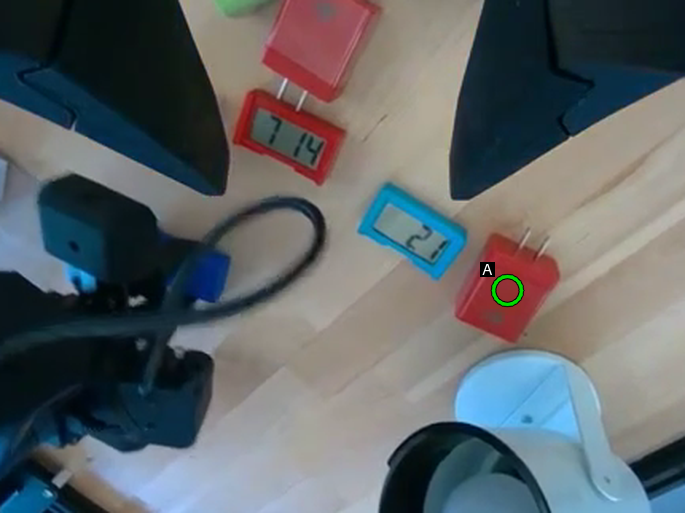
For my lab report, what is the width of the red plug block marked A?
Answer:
47mm
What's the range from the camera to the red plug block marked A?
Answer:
320mm
